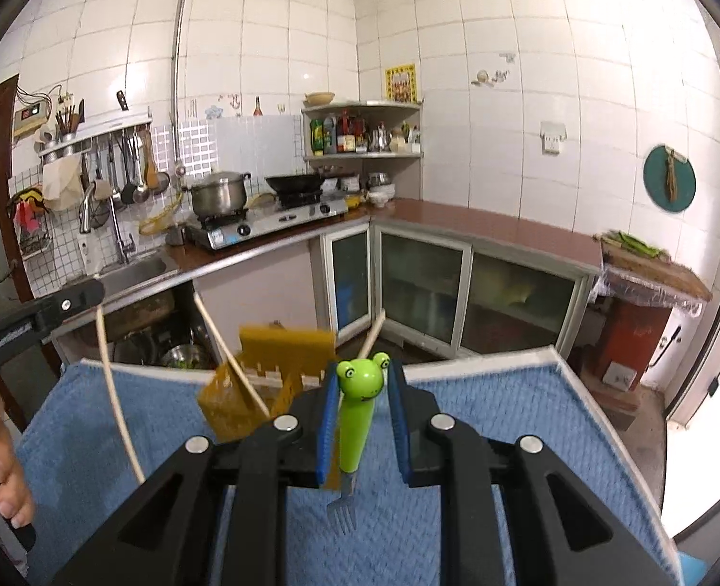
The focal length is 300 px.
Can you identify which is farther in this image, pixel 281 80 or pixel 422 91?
pixel 422 91

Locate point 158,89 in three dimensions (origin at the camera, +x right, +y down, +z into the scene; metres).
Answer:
(-0.992, -0.989, 0.920)

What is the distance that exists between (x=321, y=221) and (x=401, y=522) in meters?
1.264

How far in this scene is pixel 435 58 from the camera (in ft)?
4.464

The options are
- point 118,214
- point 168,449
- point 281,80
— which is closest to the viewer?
point 168,449

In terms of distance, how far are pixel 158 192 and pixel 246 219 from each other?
53.6 cm

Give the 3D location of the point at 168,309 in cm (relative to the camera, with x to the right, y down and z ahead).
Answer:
(-71.8, 6.3, 93.7)

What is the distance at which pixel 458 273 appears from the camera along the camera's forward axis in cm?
125.3

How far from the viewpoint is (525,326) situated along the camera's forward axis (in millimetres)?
1133

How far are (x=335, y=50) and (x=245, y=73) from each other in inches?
29.42

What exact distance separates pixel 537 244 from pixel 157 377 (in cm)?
128.1

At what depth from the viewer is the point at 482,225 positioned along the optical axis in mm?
1269

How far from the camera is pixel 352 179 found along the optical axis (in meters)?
1.835

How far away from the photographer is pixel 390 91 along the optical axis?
1.675 metres

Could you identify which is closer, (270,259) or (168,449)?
(168,449)

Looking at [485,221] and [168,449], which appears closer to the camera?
[168,449]

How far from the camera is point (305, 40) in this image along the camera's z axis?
4.489 feet

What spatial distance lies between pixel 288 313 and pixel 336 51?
5.966 feet

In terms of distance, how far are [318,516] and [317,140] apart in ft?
6.130

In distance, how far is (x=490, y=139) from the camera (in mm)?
1390

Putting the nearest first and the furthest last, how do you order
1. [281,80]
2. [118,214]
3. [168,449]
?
1. [168,449]
2. [118,214]
3. [281,80]

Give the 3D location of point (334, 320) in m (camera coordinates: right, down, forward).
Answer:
(-0.130, 0.140, 1.497)

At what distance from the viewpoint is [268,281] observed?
121.3 cm
